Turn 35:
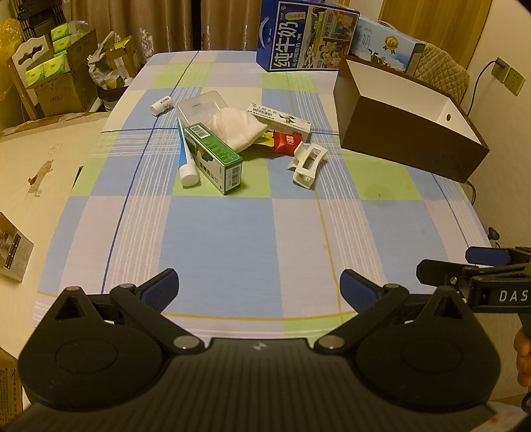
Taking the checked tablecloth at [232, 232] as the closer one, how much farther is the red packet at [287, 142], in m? 0.087 m
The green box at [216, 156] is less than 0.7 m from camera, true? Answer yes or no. Yes
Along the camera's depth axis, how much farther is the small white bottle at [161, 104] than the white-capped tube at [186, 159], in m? 0.101 m
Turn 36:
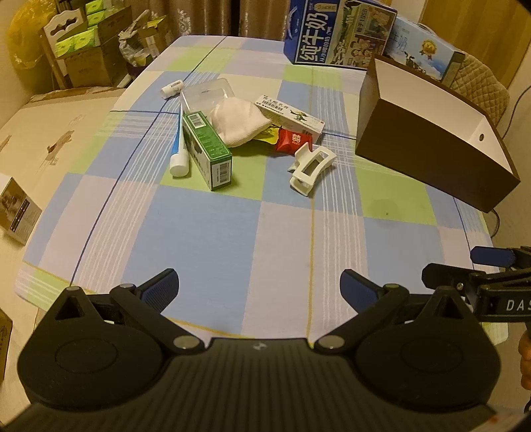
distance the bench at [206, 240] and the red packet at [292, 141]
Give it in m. 0.200 m
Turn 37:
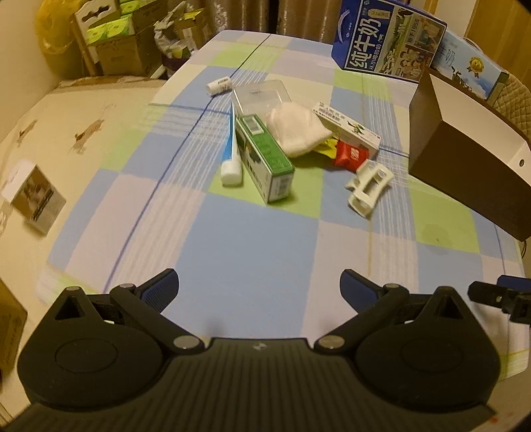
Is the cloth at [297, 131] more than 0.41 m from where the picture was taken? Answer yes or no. No
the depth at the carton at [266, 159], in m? 0.280 m
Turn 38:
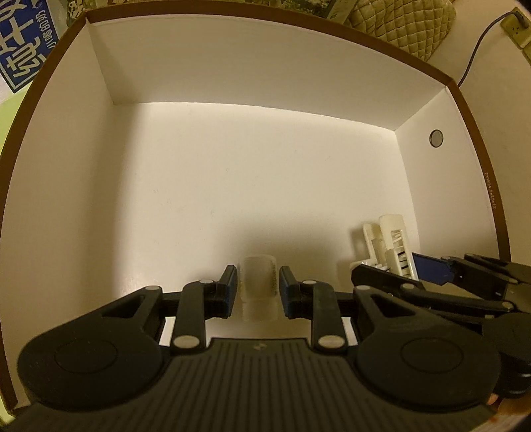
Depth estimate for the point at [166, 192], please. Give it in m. 0.196 m
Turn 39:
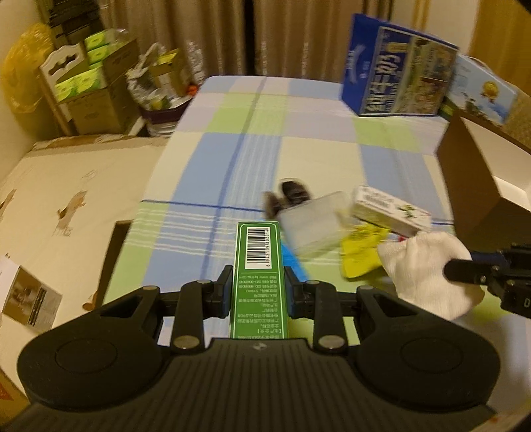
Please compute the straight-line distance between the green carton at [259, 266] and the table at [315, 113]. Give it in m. 0.446 m
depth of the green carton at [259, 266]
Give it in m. 0.141 m
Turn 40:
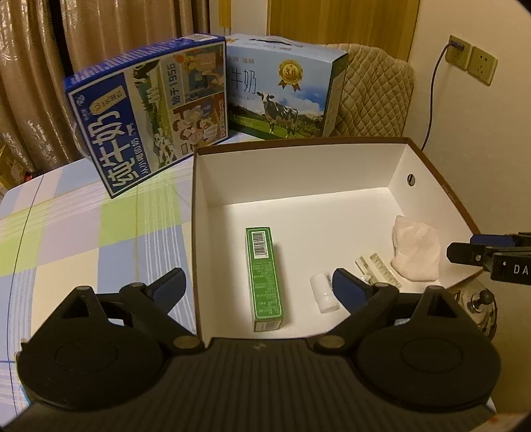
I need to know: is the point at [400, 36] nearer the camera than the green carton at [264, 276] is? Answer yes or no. No
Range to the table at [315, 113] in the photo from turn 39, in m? 0.496 m
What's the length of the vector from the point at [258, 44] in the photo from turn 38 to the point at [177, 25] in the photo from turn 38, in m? 0.064 m
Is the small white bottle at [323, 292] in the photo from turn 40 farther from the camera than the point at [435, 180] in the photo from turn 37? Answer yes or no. No
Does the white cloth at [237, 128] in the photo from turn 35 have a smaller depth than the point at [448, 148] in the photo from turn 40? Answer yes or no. Yes
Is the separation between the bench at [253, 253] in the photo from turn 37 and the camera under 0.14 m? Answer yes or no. No
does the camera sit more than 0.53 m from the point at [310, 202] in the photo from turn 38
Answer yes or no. No
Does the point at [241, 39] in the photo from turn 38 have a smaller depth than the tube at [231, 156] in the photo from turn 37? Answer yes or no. Yes
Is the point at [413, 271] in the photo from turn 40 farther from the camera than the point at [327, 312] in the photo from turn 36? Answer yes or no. Yes
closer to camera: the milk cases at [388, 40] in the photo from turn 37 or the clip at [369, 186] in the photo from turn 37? The clip
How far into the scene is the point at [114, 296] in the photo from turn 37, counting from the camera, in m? 0.078 m
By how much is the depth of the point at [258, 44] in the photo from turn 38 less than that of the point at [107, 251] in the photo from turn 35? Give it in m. 0.129 m
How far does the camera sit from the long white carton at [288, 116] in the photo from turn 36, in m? 0.399 m
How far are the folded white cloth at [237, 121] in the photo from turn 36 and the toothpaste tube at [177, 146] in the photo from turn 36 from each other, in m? 0.095 m
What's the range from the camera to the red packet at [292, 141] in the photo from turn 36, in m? 0.374 m
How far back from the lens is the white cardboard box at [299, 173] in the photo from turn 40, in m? 0.372 m
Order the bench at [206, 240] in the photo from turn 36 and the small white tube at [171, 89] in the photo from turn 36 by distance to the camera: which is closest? The bench
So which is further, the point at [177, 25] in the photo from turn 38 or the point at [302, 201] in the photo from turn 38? The point at [302, 201] in the photo from turn 38
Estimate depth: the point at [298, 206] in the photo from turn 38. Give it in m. 0.220 m
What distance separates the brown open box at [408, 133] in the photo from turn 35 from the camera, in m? 0.390 m
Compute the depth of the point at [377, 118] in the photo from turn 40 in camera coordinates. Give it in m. 0.673 m
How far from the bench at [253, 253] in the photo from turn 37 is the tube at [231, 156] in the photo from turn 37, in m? 0.127 m
